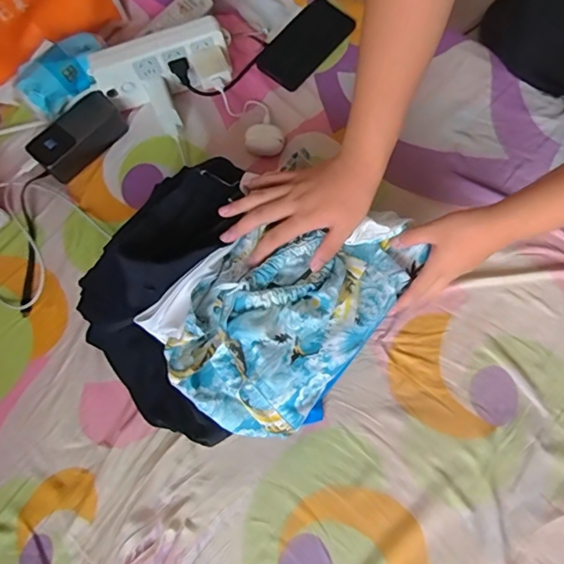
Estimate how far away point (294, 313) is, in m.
0.497
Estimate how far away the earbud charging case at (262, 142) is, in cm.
70.5
